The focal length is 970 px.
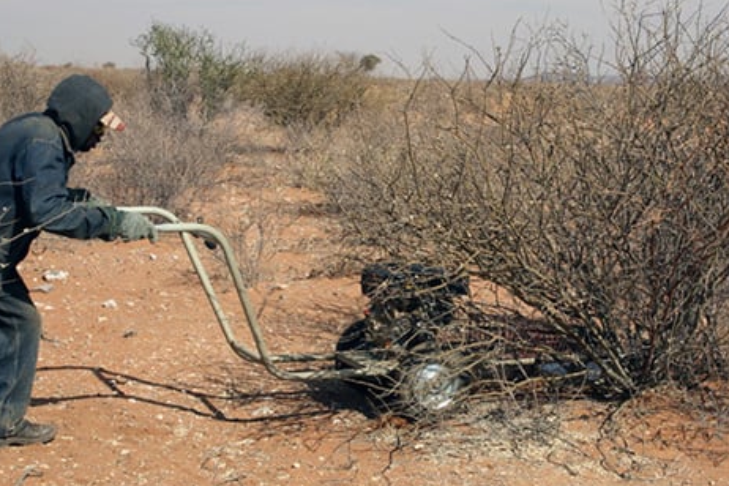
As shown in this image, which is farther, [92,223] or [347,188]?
[347,188]

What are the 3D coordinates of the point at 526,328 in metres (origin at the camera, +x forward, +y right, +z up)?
(5.51, 0.93, -0.50)

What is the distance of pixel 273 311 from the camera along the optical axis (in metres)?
7.24

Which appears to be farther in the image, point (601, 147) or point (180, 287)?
point (180, 287)

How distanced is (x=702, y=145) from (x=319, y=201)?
740 cm

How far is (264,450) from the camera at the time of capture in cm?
482

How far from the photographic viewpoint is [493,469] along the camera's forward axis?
4459 mm

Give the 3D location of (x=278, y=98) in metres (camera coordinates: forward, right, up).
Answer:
(18.24, -1.57, 2.67)

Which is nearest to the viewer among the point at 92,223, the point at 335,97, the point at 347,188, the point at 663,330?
the point at 92,223

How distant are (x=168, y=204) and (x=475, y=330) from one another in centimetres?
639

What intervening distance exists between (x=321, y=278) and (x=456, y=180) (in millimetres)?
3285

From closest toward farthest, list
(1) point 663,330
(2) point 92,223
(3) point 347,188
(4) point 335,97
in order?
(2) point 92,223
(1) point 663,330
(3) point 347,188
(4) point 335,97

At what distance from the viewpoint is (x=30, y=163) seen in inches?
167

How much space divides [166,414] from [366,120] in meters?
6.23

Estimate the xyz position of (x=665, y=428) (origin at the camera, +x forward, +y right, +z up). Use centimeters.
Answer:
(482, 154, -95)

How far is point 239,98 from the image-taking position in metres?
18.3

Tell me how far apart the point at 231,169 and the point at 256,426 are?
9843mm

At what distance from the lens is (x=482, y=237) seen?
5.06 m

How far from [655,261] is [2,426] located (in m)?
3.24

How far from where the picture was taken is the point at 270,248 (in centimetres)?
915

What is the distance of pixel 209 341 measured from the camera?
21.1 feet

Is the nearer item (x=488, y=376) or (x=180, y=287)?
(x=488, y=376)

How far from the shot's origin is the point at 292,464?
4.64 m
